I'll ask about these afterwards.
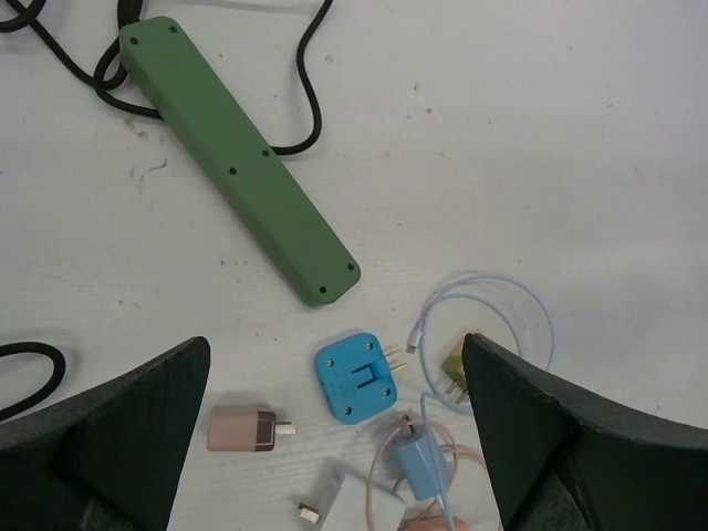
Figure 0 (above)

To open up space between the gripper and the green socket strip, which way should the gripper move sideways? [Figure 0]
right
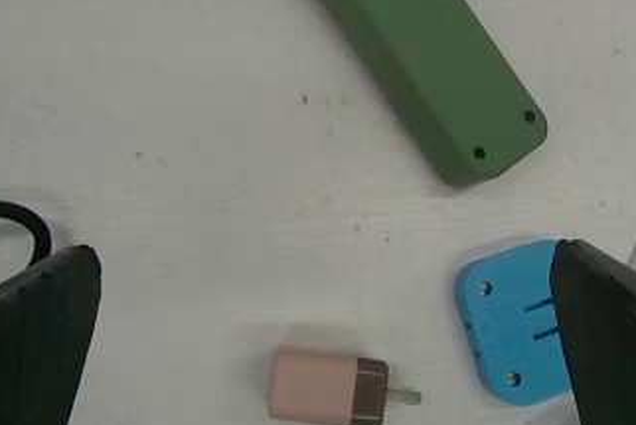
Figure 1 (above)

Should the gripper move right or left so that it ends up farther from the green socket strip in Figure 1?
left
